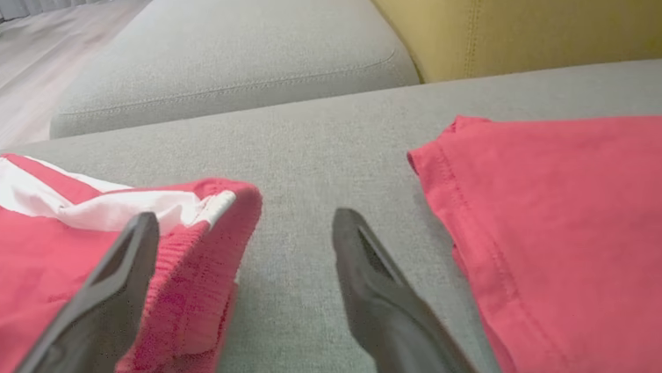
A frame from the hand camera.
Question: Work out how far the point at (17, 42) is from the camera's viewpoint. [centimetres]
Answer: Close to 252.2 centimetres.

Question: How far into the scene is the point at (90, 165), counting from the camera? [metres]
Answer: It's about 0.347 metres away.

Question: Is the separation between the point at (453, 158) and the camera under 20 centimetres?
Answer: No

